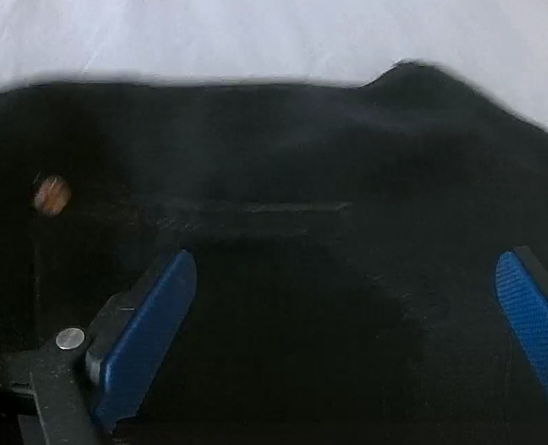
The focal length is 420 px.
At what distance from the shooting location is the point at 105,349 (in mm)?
75

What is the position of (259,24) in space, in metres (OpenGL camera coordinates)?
(-0.011, 0.120, -0.241)

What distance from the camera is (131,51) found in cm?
19.8

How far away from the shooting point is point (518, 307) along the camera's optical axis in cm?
9.2

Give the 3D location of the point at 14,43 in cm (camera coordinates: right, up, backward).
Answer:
(-13.5, 8.0, -17.1)

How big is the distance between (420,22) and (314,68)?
157 millimetres

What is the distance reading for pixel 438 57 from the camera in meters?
0.316

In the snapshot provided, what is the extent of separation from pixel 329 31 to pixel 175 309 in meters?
0.230

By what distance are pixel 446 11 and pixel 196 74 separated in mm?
293

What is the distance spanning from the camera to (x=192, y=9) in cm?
22.4

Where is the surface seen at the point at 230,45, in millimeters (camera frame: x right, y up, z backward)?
(-27, 99, -226)

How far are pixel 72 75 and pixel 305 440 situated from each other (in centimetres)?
18.5

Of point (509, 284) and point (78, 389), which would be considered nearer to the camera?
point (78, 389)

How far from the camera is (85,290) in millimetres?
130

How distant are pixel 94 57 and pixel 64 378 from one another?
0.170m

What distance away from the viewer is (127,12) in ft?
0.671

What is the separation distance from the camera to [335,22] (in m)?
0.273

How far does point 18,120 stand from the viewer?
0.124 m

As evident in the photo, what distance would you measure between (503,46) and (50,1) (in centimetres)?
44.2
